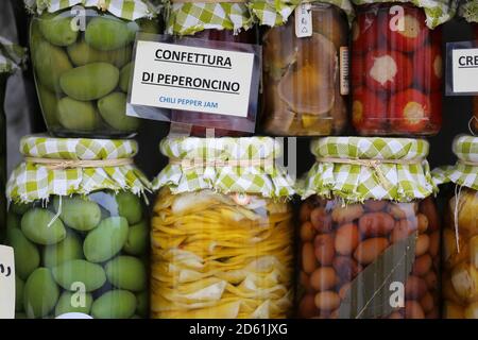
What's the jar of green olives at [79, 230]'s width? Reply in plain English.

Edge to edge, the jar of green olives at [79, 230] spans 4.0 inches.

Would a 2 inches slot accommodate the jar of brown olives at [369, 233] widthwise? (Y/N)

N.

For a two-finger grasp, how wide is the brown olive at [324, 249]? Reply in plain English.

Measured across, the brown olive at [324, 249] comes to 0.6 inches.

